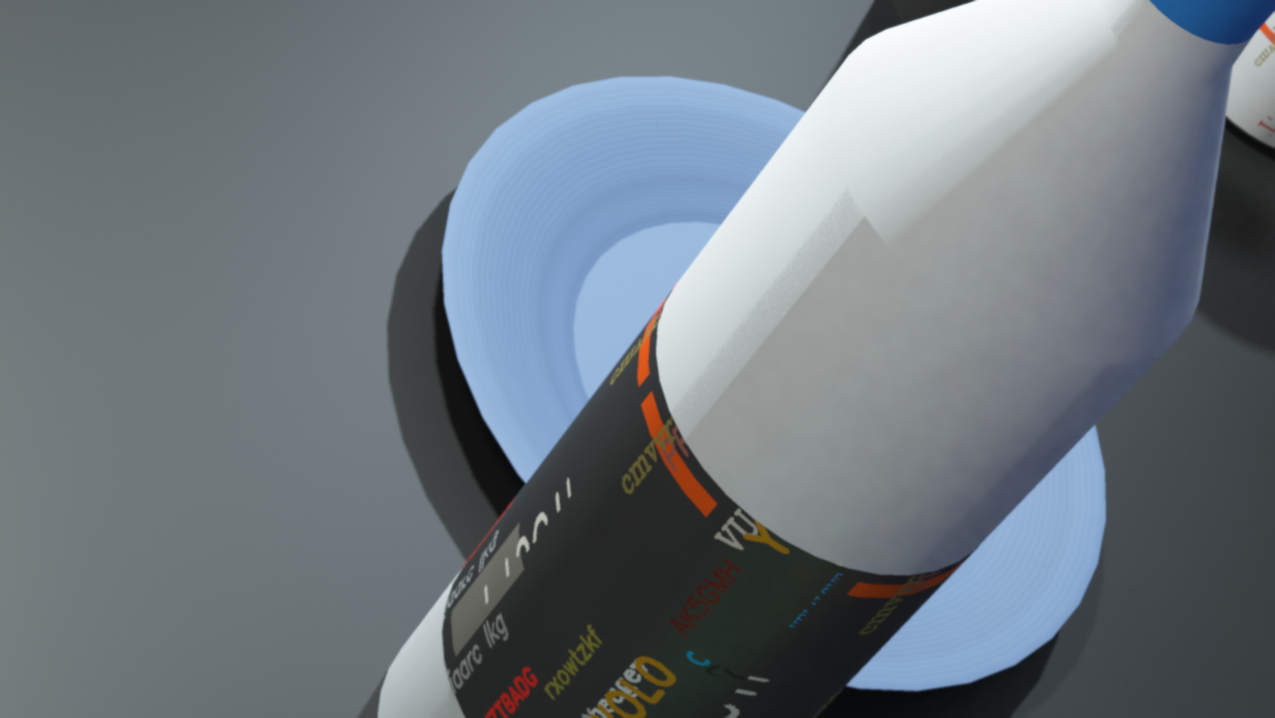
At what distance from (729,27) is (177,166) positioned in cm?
22.2

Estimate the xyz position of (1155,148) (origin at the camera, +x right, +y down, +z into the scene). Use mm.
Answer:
(99, -40, 597)

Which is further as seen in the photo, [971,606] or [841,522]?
[971,606]

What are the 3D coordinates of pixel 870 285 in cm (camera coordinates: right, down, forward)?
(4.6, -1.4, 61.4)

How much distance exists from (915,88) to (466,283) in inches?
10.70

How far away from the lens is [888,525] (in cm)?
65.1

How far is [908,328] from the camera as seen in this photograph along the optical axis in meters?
0.613

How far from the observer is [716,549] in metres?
0.668

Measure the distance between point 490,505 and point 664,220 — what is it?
0.433ft

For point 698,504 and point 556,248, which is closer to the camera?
point 698,504

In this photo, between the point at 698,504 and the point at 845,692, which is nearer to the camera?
the point at 698,504

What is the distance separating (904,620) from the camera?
2.290ft

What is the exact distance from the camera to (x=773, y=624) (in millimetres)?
678

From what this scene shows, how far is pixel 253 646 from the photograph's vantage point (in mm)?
776

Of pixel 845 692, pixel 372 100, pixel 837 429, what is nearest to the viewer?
pixel 837 429

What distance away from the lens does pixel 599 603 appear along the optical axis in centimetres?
69.6

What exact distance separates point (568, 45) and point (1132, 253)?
38.8 cm

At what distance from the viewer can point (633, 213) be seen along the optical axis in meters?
0.926

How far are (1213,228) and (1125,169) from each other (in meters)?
0.479

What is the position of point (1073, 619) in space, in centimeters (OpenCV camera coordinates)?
(12.8, 7.6, 91.7)

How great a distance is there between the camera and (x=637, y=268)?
916mm

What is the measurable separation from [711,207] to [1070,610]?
16.3 centimetres

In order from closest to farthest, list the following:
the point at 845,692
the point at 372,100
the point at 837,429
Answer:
the point at 837,429, the point at 845,692, the point at 372,100
